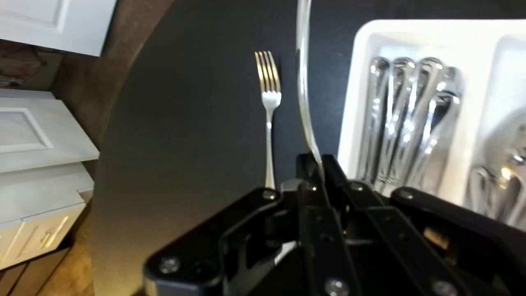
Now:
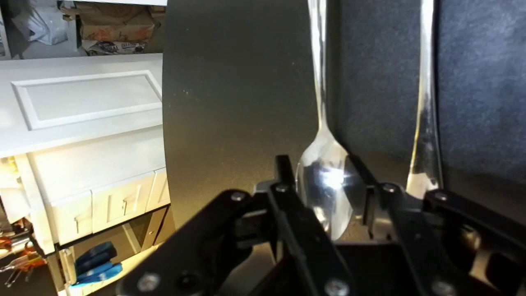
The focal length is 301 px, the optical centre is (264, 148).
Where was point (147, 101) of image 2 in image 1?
[24, 141]
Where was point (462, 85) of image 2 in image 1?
[282, 159]
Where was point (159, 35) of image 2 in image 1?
[43, 74]
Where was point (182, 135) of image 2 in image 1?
[118, 177]
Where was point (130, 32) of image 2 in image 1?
[9, 66]
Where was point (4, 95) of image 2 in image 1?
out of view
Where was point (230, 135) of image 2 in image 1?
[164, 177]
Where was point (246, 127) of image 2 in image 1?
[178, 172]
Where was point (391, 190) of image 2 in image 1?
on the gripper
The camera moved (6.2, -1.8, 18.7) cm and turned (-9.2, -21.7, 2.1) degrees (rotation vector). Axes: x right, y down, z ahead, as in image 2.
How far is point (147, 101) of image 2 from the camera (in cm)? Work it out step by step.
Match in image 1: (24, 141)
Lens distortion: small
Without the rotation = (24, 141) rotated by (9.2, 21.7, -2.1) degrees = (170, 103)
Disparity in x = 170 − 147 = 23 px
Pixels from centre = 170 − 264 = -94 px
Depth = (focal length × move right − pixels from centre × move ahead) ÷ disparity = (301 × 6.2 − (-94) × 18.7) ÷ 23 = (1866.2 − (-1757.8)) ÷ 23 = 3624 ÷ 23 = 157.6 cm
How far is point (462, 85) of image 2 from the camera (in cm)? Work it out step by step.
Match in image 1: (282, 159)
Lens distortion: small
Without the rotation = (282, 159) rotated by (9.2, 21.7, -2.1) degrees = (406, 105)
Disparity in x = 406 − 462 = -56 px
Pixels from centre = 406 − 264 = 142 px
Depth = (focal length × move right − pixels from centre × move ahead) ÷ disparity = (301 × 6.2 − 142 × 18.7) ÷ (-56) = (1866.2 − 2655.4) ÷ (-56) = -789.2 ÷ (-56) = 14.1 cm
